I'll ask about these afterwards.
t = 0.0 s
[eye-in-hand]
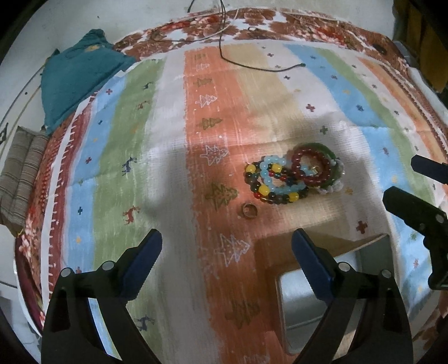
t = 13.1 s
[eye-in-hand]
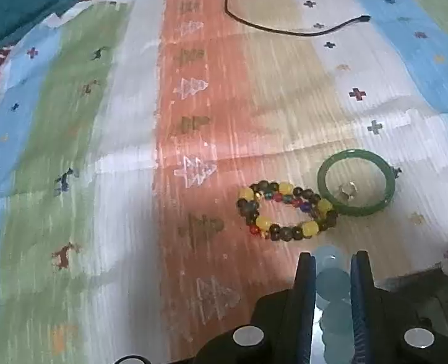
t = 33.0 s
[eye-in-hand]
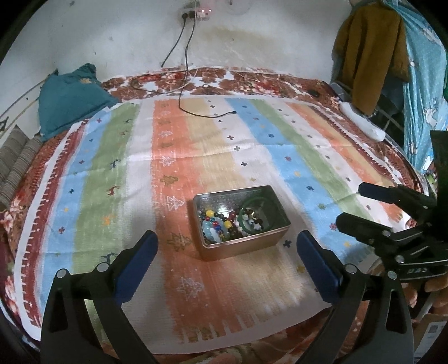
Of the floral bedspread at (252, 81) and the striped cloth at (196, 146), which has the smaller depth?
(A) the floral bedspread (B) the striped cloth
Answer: B
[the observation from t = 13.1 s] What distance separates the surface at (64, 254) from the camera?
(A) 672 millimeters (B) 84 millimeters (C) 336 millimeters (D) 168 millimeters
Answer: C
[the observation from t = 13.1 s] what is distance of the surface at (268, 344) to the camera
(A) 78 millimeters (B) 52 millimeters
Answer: A
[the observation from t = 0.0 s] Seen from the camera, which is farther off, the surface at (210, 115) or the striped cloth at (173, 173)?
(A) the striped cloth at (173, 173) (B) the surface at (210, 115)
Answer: B
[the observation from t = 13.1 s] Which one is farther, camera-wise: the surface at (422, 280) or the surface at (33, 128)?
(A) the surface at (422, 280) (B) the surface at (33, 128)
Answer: B
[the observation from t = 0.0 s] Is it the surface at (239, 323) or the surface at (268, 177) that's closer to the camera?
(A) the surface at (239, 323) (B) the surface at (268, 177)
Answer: A
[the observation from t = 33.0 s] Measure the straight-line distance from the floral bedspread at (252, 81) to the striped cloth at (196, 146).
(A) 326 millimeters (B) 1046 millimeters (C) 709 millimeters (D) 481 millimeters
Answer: C
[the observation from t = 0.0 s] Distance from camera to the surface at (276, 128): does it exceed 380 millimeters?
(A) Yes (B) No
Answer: B
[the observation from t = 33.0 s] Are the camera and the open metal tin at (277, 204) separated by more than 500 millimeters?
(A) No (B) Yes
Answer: A
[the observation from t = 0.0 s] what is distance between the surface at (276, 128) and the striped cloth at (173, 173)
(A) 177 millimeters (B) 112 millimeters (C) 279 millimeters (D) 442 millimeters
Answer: A
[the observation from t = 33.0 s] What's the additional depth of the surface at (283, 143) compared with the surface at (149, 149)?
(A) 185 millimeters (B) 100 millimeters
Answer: B
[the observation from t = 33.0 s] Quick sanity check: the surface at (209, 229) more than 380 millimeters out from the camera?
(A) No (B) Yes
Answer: A
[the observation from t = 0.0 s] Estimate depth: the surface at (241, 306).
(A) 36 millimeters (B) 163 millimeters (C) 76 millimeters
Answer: B
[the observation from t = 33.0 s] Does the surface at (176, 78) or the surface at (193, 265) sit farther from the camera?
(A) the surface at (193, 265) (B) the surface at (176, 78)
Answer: B
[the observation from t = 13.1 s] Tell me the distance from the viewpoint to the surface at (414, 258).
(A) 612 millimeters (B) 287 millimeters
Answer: B
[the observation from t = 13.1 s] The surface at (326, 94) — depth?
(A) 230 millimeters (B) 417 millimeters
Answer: B
